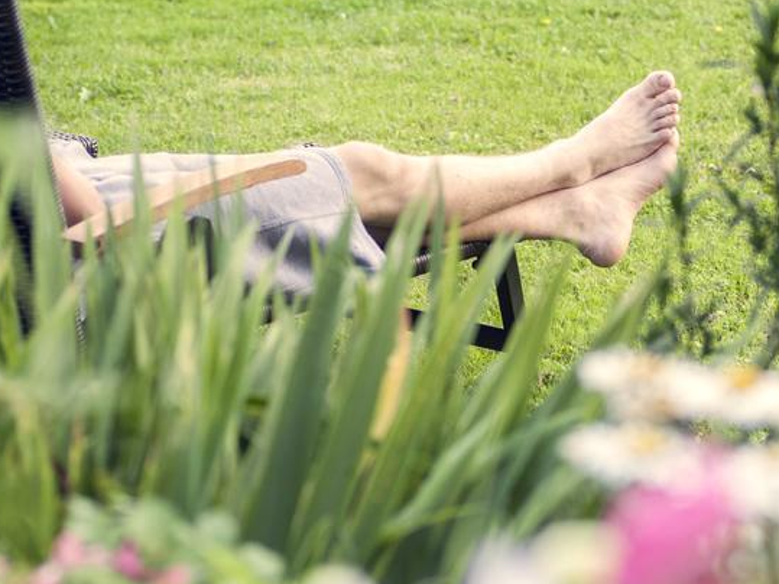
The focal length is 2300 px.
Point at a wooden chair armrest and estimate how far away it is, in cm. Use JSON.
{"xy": [184, 194], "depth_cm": 303.5}
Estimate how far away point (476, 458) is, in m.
2.550
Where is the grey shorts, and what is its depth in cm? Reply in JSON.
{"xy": [262, 205], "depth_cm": 360.9}
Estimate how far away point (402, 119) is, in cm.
541.0
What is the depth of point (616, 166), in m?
4.183
